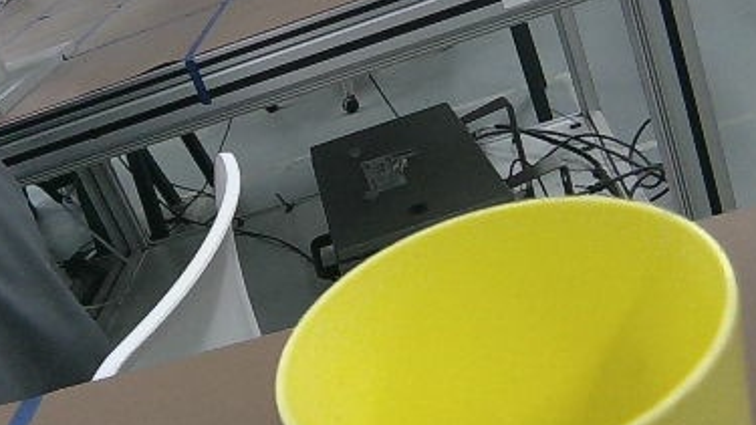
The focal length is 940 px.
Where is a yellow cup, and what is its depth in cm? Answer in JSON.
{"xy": [539, 405], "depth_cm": 19.6}
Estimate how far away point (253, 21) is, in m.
1.013
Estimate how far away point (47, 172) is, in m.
1.015
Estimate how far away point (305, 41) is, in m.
0.932
